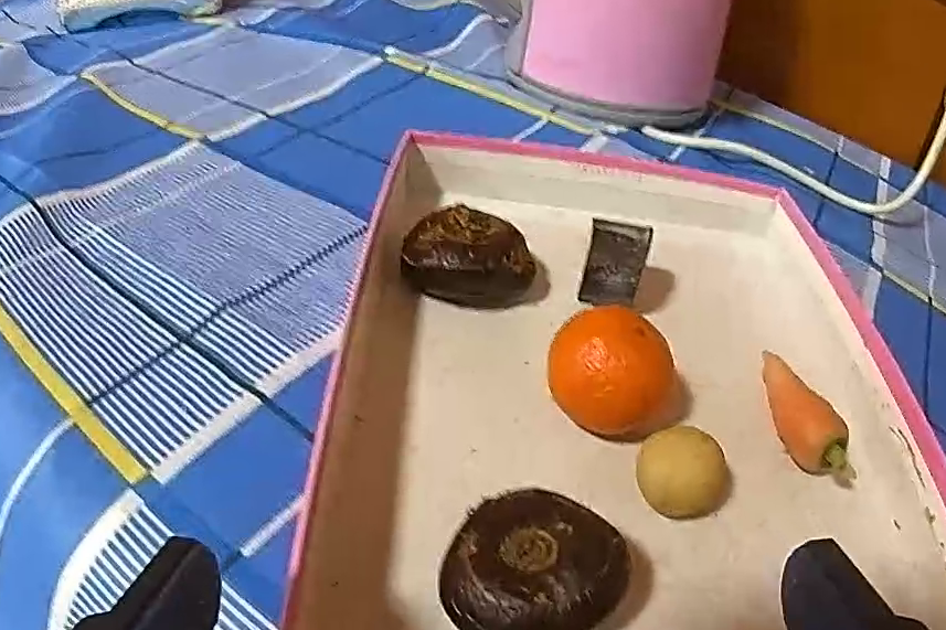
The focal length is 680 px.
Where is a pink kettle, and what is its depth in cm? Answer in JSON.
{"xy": [617, 3], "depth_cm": 36.1}
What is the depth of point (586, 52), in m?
0.38
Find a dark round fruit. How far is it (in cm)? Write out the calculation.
Position in the image: (538, 566)
Opposite edges: (455, 536), (609, 613)
Size in pixels = sqrt((609 - 455)**2 + (613 - 536)**2) = 172 px
Real size ~ 4.0 cm
Distance = focal length * real size / size in pixels = 680 * 4.0 / 172 = 15.8 cm
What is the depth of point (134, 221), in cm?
27.2
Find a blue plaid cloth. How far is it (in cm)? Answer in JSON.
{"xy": [84, 257], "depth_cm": 24.8}
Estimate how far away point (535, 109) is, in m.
0.41
